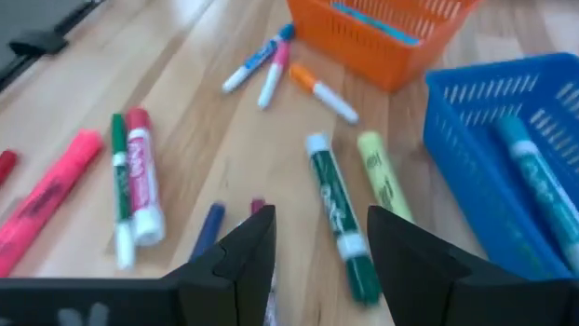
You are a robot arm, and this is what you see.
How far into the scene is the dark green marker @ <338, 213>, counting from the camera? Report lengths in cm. About 19.3 cm
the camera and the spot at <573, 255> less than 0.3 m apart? Yes
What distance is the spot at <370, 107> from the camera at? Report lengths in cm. About 26.4 cm
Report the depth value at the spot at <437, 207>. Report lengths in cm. About 20.7 cm
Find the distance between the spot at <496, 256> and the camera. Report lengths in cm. About 17.2 cm
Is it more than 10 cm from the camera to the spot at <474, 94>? Yes
